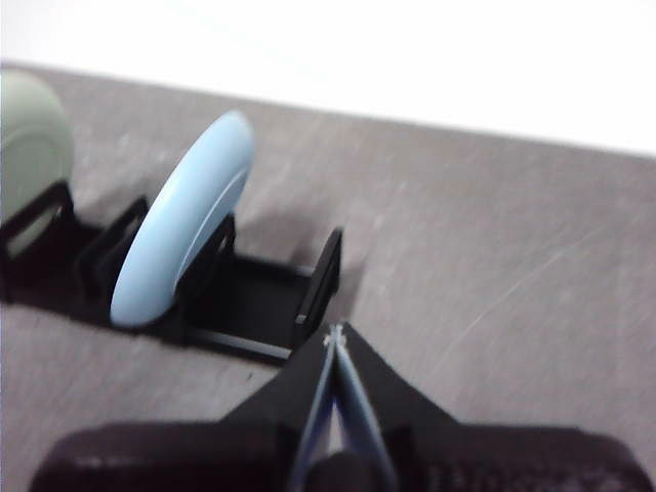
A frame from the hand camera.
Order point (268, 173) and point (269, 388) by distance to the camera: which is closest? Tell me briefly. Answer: point (269, 388)
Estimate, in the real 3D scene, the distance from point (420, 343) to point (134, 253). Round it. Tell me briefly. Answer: roughly 10 in
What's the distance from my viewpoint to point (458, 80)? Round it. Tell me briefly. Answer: Around 29 in.
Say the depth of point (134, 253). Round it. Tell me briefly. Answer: Maybe 12 in.
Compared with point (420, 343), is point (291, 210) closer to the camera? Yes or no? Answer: no
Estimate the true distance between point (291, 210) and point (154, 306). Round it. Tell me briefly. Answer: Straight line: 10 in.
